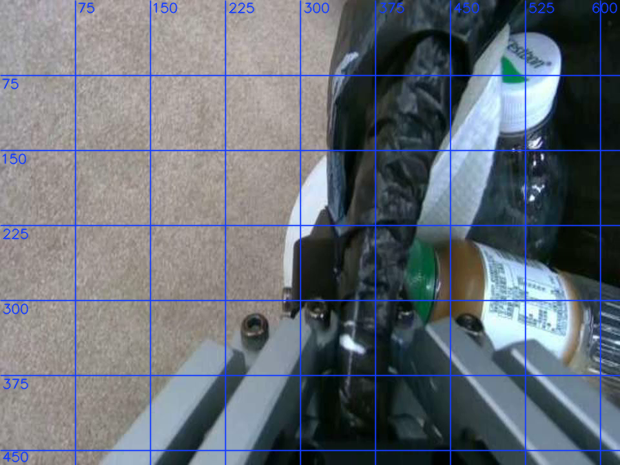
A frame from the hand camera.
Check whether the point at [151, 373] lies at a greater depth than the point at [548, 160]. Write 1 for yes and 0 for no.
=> 1
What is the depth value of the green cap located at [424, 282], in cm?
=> ~14.9 cm
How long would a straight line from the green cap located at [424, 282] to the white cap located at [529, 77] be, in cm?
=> ~7.7 cm
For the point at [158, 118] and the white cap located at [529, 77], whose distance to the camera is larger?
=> the point at [158, 118]
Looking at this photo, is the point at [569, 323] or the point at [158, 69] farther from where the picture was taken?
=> the point at [158, 69]
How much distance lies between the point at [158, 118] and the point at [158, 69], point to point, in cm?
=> ~6.8 cm
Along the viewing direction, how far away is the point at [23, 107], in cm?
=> ~40.0 cm
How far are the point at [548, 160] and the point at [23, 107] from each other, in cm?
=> ~54.8 cm
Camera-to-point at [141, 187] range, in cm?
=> ~43.1 cm
